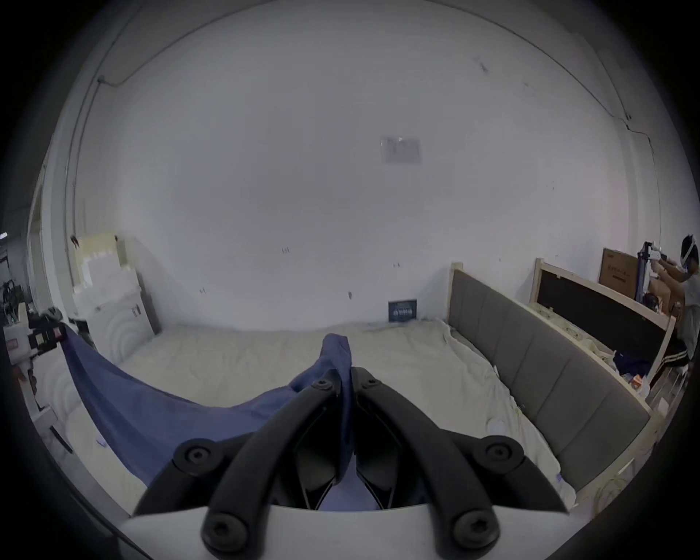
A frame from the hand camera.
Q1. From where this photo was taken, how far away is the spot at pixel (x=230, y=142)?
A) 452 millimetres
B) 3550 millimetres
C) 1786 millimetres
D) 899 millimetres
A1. D

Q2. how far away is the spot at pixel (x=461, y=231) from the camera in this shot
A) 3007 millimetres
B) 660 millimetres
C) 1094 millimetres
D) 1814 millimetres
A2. C

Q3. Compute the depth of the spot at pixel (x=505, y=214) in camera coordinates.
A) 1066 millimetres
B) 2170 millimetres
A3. A

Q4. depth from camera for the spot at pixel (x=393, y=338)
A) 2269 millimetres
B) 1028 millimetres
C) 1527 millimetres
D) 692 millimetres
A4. B

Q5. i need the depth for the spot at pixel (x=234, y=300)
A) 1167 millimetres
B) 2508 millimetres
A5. A

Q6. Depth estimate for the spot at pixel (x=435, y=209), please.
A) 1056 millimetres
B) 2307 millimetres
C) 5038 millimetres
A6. A

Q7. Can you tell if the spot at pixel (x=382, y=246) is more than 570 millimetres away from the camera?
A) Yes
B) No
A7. A

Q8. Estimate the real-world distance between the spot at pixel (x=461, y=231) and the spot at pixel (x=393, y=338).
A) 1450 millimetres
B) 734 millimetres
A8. B

